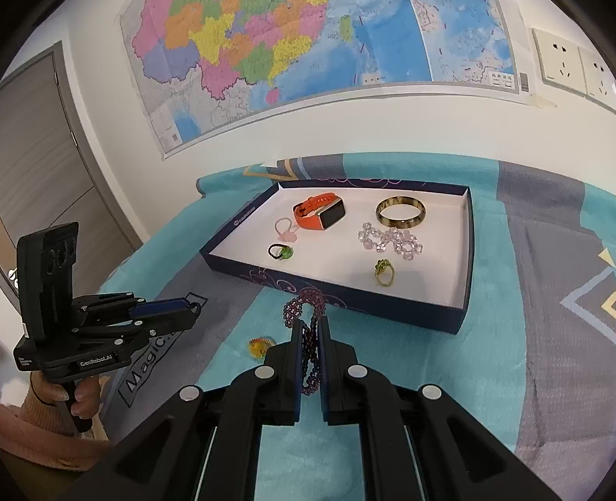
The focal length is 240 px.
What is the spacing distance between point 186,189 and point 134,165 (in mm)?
408

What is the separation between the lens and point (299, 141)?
0.420 meters

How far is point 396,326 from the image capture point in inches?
6.70

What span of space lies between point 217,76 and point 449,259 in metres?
0.535

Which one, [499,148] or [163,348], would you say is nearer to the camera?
[163,348]

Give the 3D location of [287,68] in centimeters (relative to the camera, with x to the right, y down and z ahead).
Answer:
(-3.6, -31.7, 32.8)

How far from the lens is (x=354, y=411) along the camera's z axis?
0.062m

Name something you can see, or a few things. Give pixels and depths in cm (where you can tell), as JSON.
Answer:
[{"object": "shallow navy tray", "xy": [461, 319], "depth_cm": 13.4}, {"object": "clear bead bracelet", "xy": [392, 238]}, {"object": "orange watch", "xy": [320, 215], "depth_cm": 28.2}, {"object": "pale pink ring", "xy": [285, 230]}, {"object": "yellow-green ring", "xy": [385, 272]}, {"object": "green-stoned ring", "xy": [281, 252]}]

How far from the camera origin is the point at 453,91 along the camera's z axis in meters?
0.235

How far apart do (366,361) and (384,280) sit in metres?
0.079

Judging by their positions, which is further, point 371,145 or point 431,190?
point 371,145

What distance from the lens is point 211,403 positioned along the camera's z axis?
6.4 cm

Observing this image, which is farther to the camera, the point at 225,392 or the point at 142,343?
the point at 142,343

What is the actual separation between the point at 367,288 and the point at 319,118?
12.23 inches

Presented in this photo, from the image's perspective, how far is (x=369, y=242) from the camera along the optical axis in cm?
25.1

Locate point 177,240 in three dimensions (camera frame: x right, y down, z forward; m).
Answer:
(-0.253, -0.022, 0.419)

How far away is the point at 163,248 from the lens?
41.2 cm

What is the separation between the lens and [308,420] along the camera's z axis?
5.17 inches
